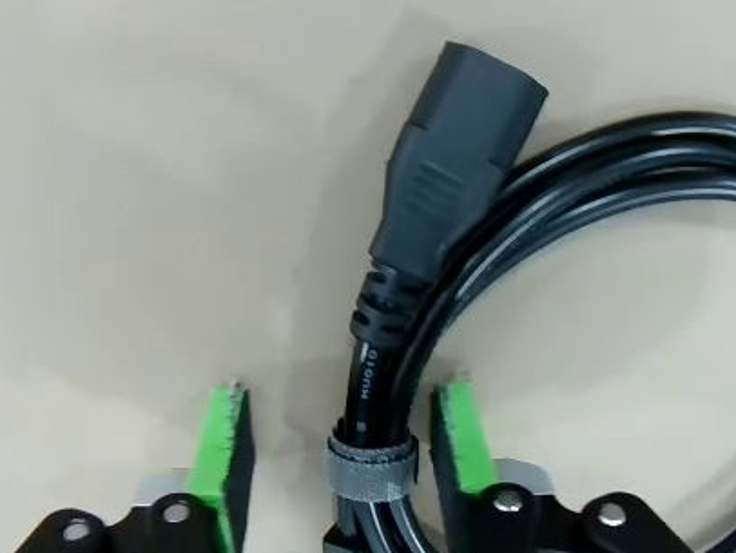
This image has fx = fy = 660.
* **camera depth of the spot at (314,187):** 13.9cm
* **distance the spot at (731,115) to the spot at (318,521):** 14.8cm
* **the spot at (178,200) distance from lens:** 13.8cm
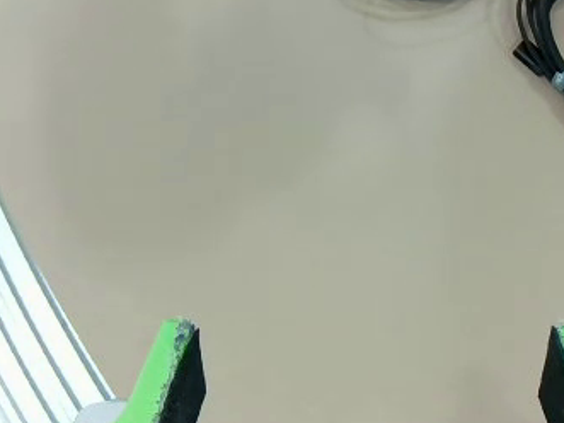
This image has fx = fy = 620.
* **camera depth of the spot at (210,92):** 46.3cm
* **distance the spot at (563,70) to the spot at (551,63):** 1.2cm
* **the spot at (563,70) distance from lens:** 44.5cm
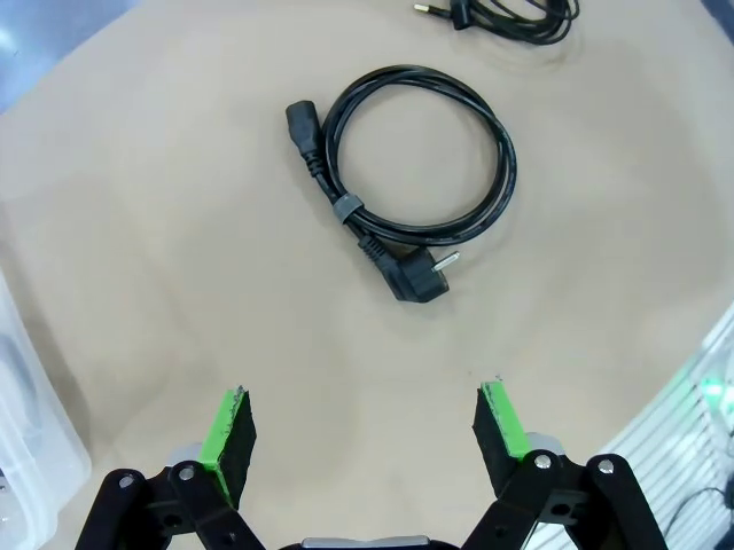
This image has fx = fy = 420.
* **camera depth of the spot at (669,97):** 34.3cm
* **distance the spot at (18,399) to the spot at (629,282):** 51.2cm
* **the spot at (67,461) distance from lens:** 24.3cm
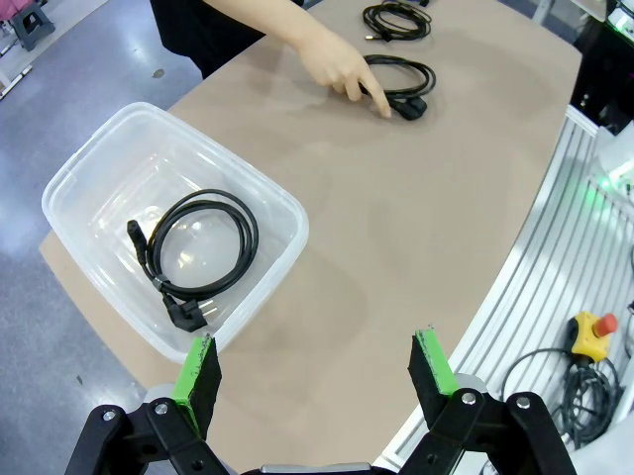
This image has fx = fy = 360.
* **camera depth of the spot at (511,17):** 73.1cm
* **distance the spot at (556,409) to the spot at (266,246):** 58.8cm
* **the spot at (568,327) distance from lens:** 57.4cm
